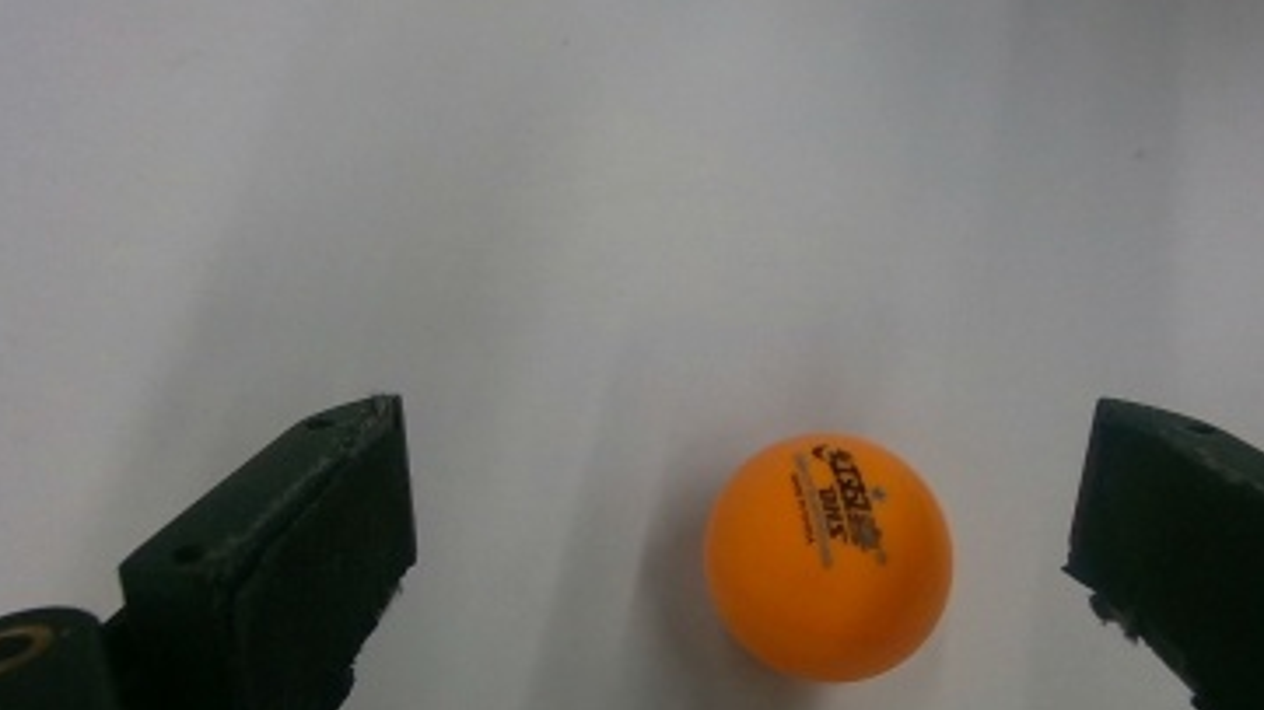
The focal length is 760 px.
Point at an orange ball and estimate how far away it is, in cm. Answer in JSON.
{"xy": [828, 529], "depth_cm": 10.9}
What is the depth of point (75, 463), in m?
0.149
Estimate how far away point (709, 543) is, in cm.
12.1
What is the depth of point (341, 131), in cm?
17.0
